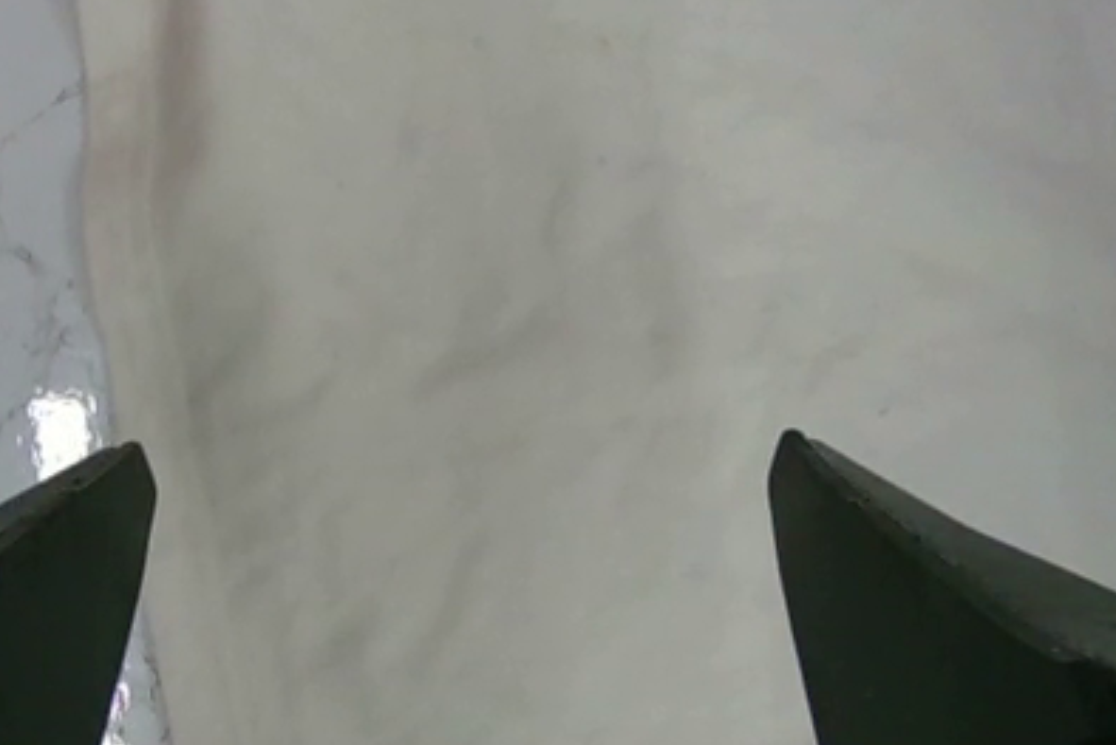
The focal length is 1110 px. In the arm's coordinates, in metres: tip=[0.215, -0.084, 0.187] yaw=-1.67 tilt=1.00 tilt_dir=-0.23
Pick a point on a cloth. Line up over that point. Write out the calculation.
Cloth: pixel (650, 60)
Spot straight below the gripper: (341, 463)
Offset right in the image ≈ 0.095 m
Offset up in the image ≈ 0.126 m
Image right, in the arm's axes = (cos(yaw), sin(yaw)) = (cos(-1.67), sin(-1.67)) = (-0.099, -0.995)
Image up, in the arm's axes = (-sin(yaw), cos(yaw)) = (0.995, -0.099)
Move = offset right · image right + offset up · image up = 0.095 · (-0.099, -0.995) + 0.126 · (0.995, -0.099) = (0.116, -0.107) m
Goal = tip + move = (0.215, -0.084) + (0.116, -0.107) = (0.331, -0.191) m
Length of the move = √(0.116² + (-0.107)²) = 0.158 m
Lined up to begin with (within 0.02 m)? 0.158 ≥ 0.02, so no
